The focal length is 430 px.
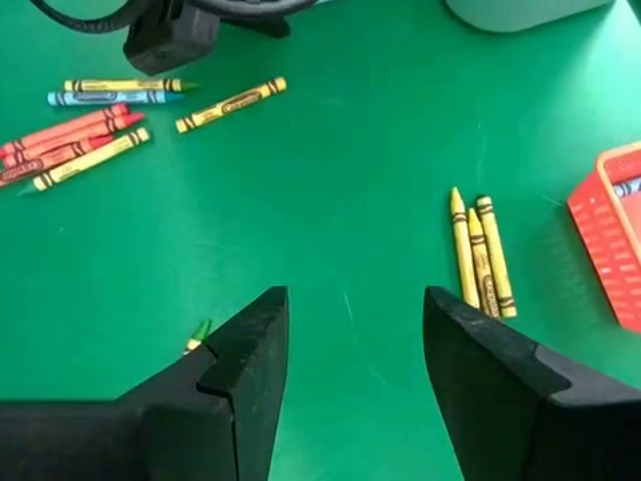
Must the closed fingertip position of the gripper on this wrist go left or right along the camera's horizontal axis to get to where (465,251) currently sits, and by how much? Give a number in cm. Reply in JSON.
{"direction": "right", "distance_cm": 8.0}

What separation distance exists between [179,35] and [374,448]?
0.815ft

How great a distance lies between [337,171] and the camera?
288mm

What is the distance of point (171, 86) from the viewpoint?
0.961 ft

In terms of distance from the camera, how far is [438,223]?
28.3 centimetres

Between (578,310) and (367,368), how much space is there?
14.0 cm

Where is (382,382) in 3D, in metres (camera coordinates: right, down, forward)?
(0.037, 0.085, 0.261)

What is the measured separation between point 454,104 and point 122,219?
236 millimetres

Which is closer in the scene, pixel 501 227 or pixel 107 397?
pixel 107 397

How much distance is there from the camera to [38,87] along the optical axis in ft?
0.97

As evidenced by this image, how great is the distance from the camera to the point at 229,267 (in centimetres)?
27.3

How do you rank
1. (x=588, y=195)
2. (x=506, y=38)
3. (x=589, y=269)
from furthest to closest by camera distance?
(x=506, y=38)
(x=589, y=269)
(x=588, y=195)

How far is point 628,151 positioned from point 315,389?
221 mm

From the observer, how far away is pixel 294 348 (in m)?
0.26

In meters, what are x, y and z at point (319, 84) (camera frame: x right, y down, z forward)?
(0.000, -0.108, 0.301)

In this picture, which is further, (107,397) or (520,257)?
(520,257)

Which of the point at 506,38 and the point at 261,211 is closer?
the point at 261,211

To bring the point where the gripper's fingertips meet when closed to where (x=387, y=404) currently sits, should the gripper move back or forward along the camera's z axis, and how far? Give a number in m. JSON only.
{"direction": "forward", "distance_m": 0.150}

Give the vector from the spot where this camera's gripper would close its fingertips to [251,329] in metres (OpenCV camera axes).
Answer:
(-0.024, -0.001, -0.028)

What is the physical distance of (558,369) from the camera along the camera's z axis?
67 mm

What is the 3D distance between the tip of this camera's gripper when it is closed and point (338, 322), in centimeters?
16.2

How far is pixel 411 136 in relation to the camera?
0.968 ft

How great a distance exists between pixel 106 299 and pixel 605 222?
0.984ft

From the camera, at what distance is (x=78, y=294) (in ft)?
0.88

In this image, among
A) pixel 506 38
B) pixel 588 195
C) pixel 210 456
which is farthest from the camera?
pixel 506 38

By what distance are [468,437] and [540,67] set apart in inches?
12.08

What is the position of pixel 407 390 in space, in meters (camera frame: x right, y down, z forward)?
(0.052, 0.090, 0.261)
